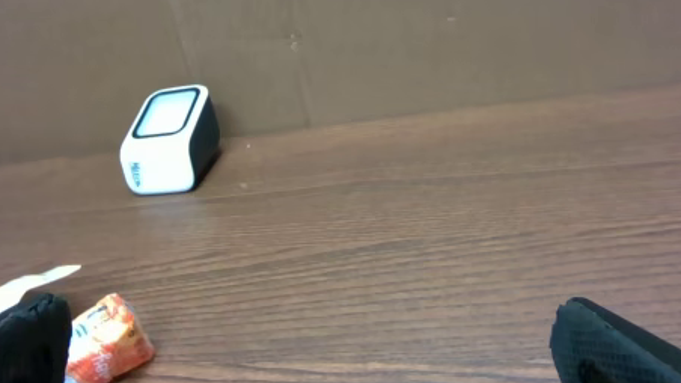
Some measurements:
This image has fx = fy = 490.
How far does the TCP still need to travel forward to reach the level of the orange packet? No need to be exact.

roughly 0.16 m

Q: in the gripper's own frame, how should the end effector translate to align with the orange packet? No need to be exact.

left 0.14 m and down 0.18 m

